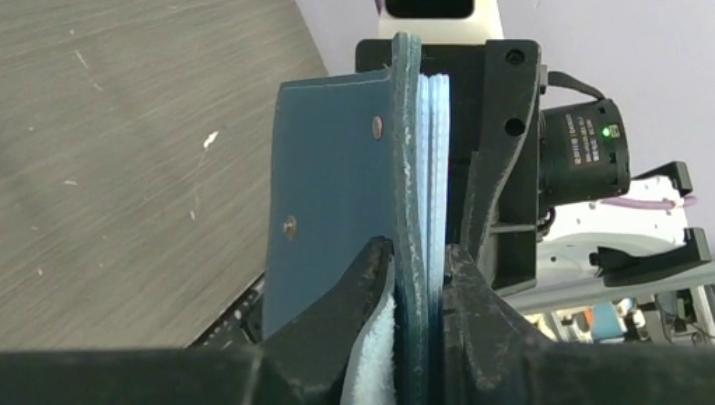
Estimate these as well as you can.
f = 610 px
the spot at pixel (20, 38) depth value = 50.4 centimetres.
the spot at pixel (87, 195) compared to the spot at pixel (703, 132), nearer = The spot at pixel (87, 195).
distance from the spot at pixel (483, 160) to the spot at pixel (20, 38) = 44.1 centimetres.
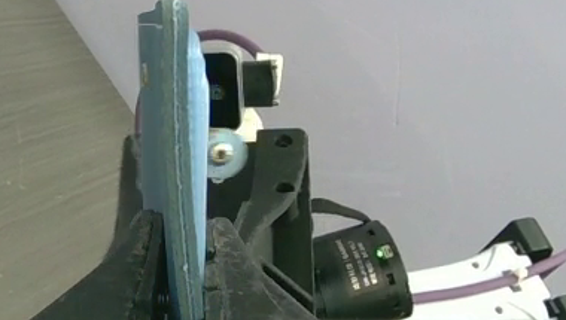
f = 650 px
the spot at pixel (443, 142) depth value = 84.5 centimetres.
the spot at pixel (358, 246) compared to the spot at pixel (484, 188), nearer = The spot at pixel (358, 246).
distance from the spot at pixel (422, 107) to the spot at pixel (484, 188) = 12.5 centimetres.
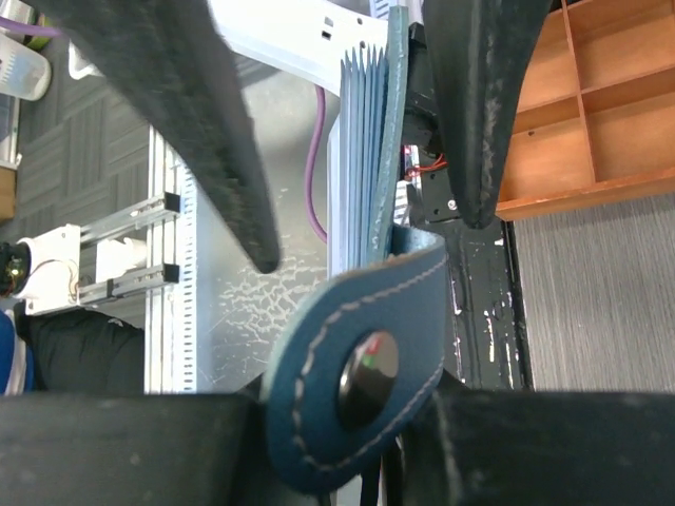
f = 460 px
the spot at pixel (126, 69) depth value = 7.5 centimetres.
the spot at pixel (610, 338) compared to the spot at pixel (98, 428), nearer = The spot at pixel (98, 428).
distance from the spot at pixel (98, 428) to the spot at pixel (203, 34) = 6.7 centimetres.
